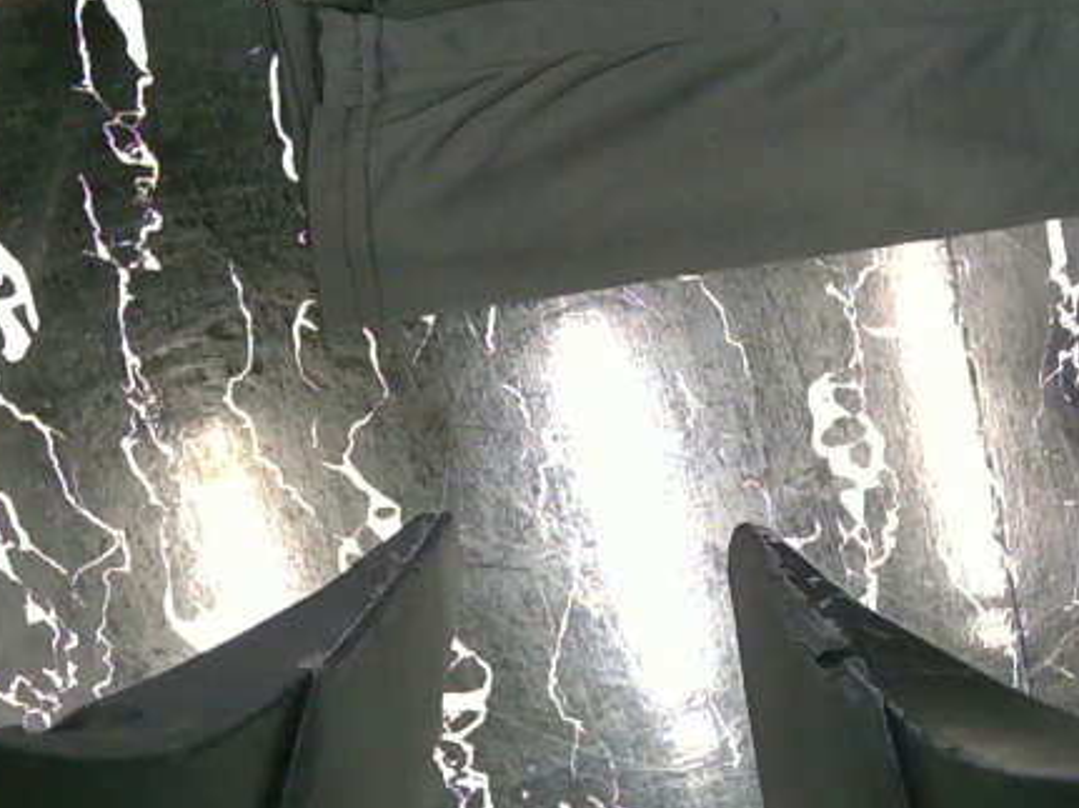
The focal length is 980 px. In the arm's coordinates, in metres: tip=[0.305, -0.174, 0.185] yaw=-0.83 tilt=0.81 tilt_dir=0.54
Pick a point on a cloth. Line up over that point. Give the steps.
Cloth: at (599, 46)
Spot straight below the gripper: (490, 434)
Error right in the image ≈ 0.034 m
Error up in the image ≈ 0.125 m
Image right, in the arm's axes = (cos(yaw), sin(yaw)) = (cos(-0.83), sin(-0.83)) = (0.675, -0.738)
Image up, in the arm's axes = (-sin(yaw), cos(yaw)) = (0.738, 0.675)
Move = error right × image right + error up × image up = 0.034 × (0.675, -0.738) + 0.125 × (0.738, 0.675) = (0.115, 0.059) m
New position = tip + move = (0.305, -0.174) + (0.115, 0.059) = (0.420, -0.115) m
Length of the move = √(0.115² + 0.059²) = 0.129 m
Lined up to begin with (within 0.02 m)? 0.129 ≥ 0.02, so no
